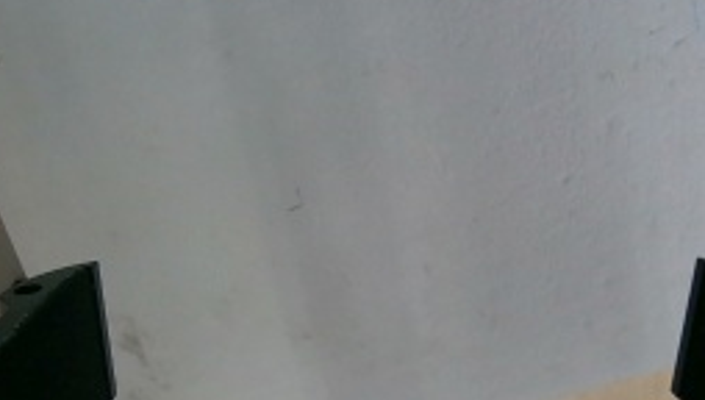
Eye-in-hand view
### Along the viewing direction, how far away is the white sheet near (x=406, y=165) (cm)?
Approximately 21.7 cm

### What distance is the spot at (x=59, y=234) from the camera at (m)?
Approximately 0.210 m

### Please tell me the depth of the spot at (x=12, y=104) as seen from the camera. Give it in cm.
Approximately 20.2 cm

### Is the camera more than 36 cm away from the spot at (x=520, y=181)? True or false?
False

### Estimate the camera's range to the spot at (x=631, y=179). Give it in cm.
Approximately 22.5 cm

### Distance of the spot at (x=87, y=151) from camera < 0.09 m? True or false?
False

